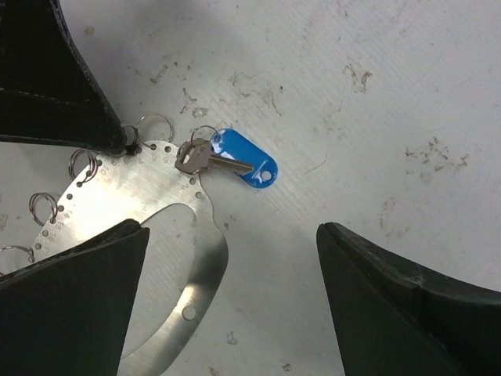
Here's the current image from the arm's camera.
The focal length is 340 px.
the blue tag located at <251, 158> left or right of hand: Right
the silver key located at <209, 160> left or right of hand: Left
